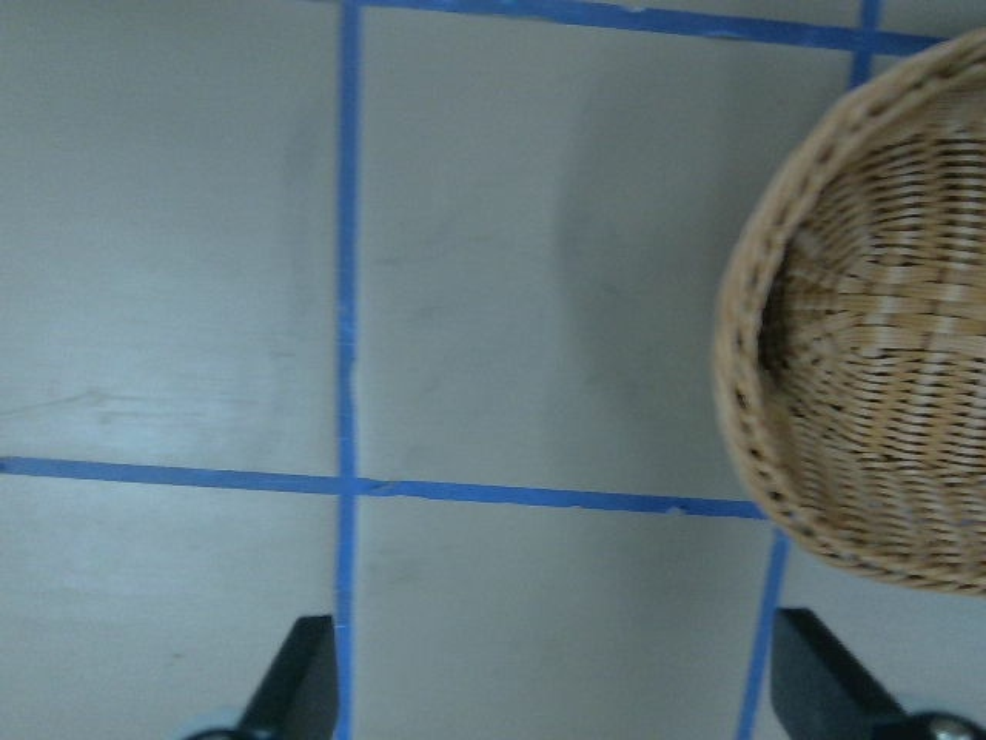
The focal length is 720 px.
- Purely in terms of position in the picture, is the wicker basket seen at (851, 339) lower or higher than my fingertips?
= Higher
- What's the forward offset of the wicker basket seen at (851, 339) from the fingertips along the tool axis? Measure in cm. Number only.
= 20.0
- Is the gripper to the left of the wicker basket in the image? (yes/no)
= Yes
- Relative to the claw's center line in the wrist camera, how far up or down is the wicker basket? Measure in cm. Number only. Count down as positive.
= -5.1
